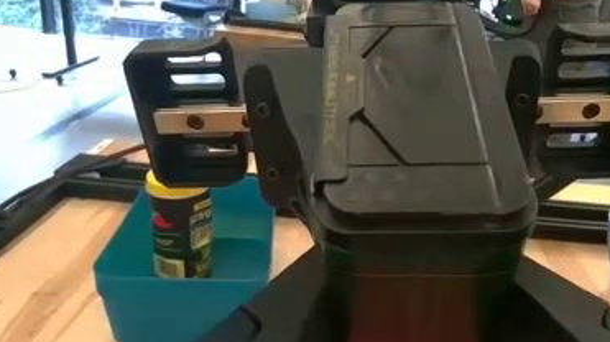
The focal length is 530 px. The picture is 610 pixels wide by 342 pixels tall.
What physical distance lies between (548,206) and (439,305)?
597 millimetres

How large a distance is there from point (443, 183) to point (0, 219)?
0.557 metres

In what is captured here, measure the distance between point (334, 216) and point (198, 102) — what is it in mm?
131

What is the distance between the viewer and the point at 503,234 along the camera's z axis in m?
0.074

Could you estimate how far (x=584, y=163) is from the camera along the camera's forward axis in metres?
0.190

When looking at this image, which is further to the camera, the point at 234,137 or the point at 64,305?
the point at 64,305

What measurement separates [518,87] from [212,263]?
0.409 meters

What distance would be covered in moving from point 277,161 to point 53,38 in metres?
4.907

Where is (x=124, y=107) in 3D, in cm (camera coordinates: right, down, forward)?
(-119.1, -42.3, 370.2)

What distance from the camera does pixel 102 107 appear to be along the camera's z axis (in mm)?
3677

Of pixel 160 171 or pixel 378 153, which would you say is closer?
pixel 378 153

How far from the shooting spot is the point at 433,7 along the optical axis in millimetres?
104

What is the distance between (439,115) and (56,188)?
2.043 ft

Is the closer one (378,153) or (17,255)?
(378,153)

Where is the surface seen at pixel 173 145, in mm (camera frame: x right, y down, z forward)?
(-48, -10, 205)

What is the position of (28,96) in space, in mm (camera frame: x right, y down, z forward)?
(-1834, -502, 3776)

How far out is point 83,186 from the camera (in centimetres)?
64.4

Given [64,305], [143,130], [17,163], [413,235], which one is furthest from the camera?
[17,163]

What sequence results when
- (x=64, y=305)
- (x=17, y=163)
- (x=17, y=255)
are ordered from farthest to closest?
1. (x=17, y=163)
2. (x=17, y=255)
3. (x=64, y=305)

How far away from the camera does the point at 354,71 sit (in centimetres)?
9.5

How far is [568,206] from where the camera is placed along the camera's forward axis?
2.014 feet

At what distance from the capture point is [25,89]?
3.927m

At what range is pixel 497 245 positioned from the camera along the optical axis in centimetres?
7.5
